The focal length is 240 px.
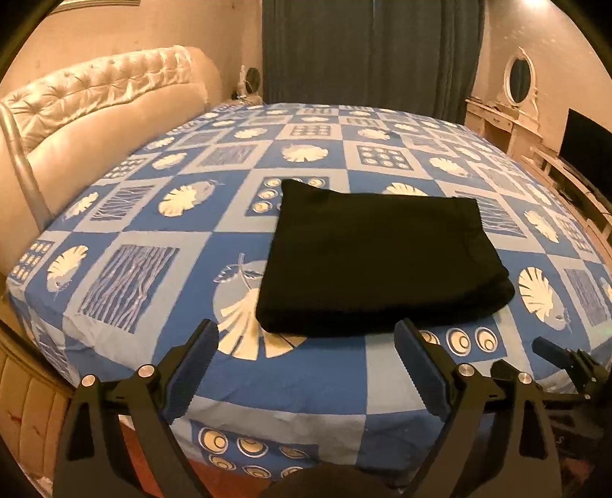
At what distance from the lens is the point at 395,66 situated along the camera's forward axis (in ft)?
6.90

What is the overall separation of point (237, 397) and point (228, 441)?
0.08 meters

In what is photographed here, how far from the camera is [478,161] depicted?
69.6 centimetres

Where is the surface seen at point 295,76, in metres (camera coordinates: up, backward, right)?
(2.122, -2.343, -0.128)

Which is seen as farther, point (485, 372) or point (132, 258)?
point (132, 258)

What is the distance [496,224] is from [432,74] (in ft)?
9.80

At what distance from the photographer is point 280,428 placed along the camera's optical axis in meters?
0.17

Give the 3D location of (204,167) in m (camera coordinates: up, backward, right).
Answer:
(0.228, -0.585, -0.281)

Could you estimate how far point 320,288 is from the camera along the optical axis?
0.22 metres

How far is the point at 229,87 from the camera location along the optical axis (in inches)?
60.79

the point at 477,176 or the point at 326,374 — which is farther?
the point at 477,176

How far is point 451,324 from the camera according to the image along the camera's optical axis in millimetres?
232

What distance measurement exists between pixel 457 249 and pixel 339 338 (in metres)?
0.18

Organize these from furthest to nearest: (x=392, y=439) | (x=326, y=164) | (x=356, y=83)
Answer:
(x=356, y=83)
(x=326, y=164)
(x=392, y=439)

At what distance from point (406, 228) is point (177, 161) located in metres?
0.70

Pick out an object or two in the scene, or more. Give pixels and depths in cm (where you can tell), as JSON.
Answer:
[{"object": "tufted cream headboard", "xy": [93, 114]}, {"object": "blue patterned bed sheet", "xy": [151, 214], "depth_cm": 42.0}, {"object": "dark screen", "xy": [586, 138]}]

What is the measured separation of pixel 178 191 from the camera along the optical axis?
0.48m

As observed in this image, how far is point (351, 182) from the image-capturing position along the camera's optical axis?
0.49 m
